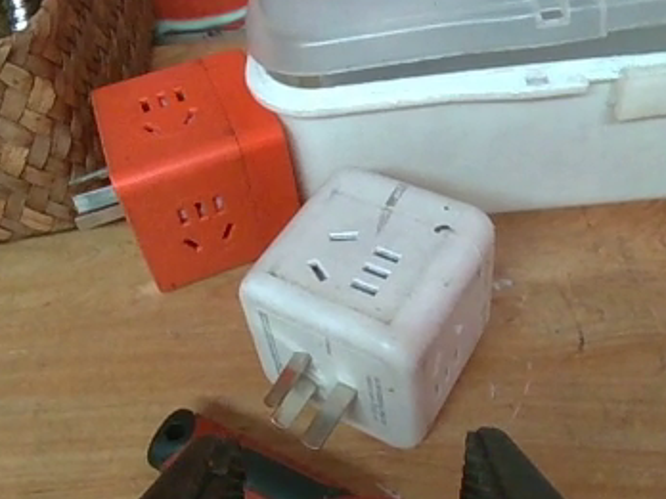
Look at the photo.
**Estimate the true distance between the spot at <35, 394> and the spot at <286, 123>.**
5.0 in.

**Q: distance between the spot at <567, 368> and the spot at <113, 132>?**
6.7 in.

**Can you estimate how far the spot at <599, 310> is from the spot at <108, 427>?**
6.7 in.

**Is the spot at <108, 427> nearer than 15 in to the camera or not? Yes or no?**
Yes.

